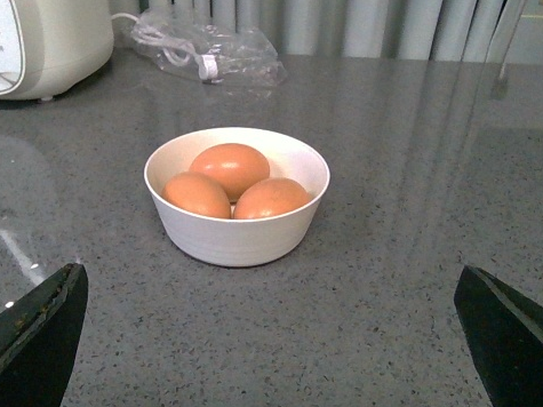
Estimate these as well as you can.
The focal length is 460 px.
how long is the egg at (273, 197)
4.5cm
